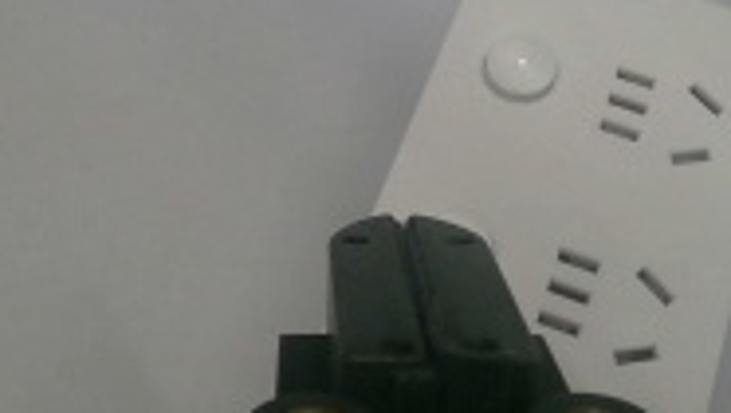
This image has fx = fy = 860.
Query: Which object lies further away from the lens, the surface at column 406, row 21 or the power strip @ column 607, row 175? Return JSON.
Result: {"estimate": "surface at column 406, row 21"}
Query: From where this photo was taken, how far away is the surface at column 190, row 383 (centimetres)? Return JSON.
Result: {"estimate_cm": 18}
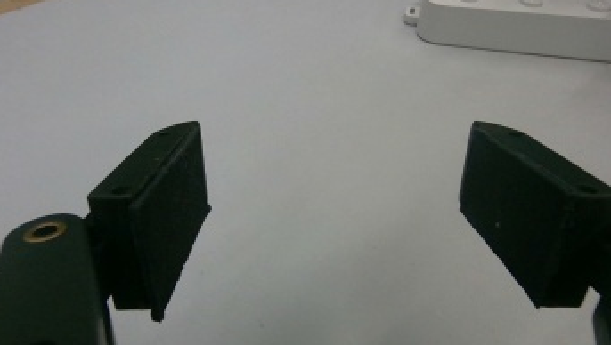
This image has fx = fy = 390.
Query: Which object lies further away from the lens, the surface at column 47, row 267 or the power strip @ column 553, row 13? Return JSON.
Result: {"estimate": "power strip @ column 553, row 13"}
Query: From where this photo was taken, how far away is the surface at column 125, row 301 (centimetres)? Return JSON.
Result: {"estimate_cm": 8}
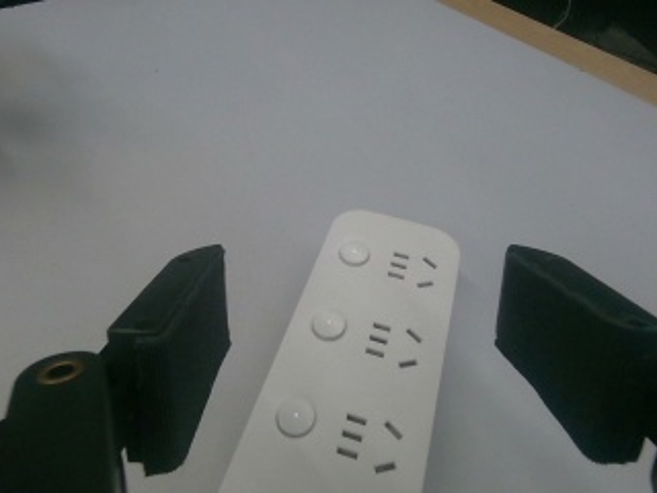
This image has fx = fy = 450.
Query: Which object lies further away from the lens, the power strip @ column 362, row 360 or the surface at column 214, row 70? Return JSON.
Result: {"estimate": "surface at column 214, row 70"}
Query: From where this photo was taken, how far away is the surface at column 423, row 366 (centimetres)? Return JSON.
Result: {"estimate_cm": 18}
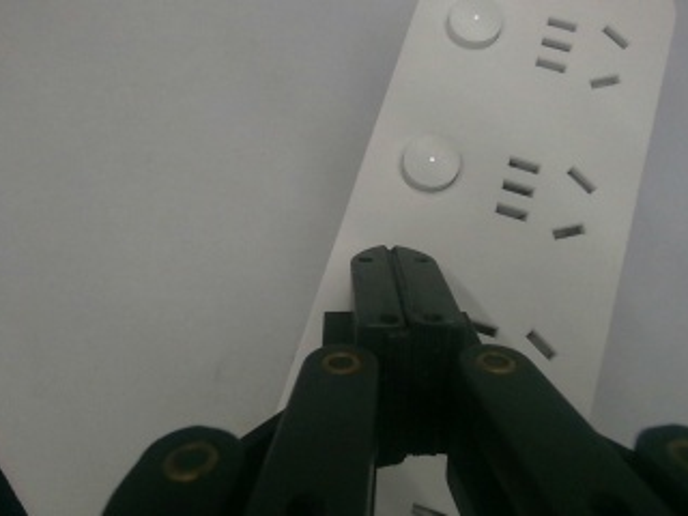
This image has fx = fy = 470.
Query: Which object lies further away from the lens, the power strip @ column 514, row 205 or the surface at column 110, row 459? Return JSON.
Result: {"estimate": "surface at column 110, row 459"}
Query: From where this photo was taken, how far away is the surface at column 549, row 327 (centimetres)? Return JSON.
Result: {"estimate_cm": 11}
